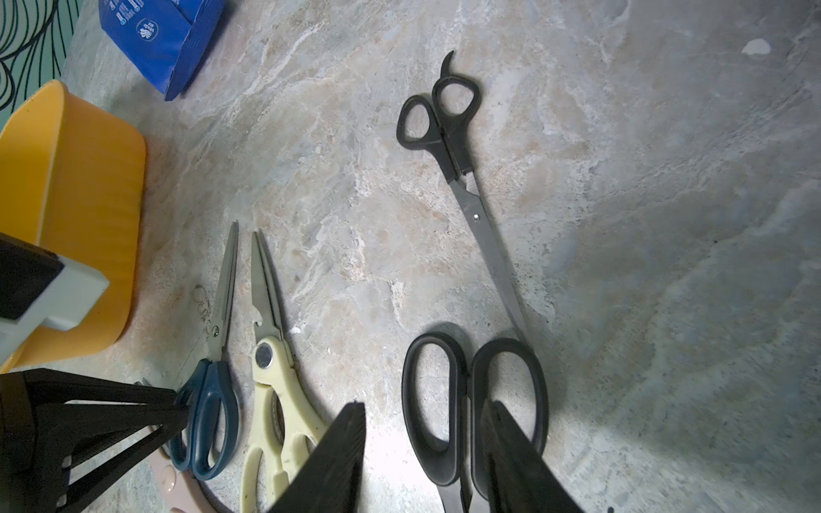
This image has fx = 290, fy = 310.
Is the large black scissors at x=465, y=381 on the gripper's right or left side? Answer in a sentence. The large black scissors at x=465, y=381 are positioned to the gripper's right.
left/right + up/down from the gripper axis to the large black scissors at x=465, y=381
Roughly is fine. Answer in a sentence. The sideways and vertical offset from the gripper's axis to the large black scissors at x=465, y=381 is 2 cm right and 3 cm down.
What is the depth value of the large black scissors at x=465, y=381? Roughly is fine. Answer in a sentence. The large black scissors at x=465, y=381 appear at a camera distance of 14 cm.
